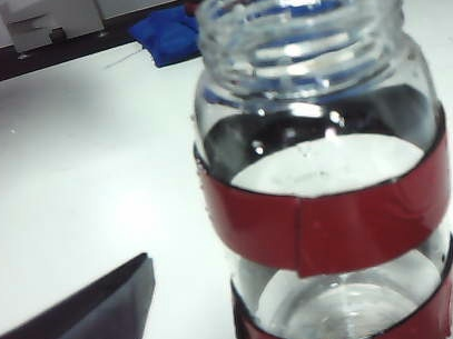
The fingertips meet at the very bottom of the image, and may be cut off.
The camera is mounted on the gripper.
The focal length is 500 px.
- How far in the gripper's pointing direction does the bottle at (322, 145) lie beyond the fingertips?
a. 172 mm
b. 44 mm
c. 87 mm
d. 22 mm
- d. 22 mm
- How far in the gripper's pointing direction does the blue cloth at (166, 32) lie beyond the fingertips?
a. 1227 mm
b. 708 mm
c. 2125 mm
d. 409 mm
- d. 409 mm
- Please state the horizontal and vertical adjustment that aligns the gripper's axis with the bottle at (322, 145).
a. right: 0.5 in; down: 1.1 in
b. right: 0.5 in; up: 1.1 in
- b. right: 0.5 in; up: 1.1 in
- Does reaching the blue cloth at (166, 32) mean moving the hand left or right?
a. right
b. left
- b. left
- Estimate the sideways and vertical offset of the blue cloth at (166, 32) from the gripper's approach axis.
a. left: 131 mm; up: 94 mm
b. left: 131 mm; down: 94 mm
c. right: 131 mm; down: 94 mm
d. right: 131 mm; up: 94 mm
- b. left: 131 mm; down: 94 mm
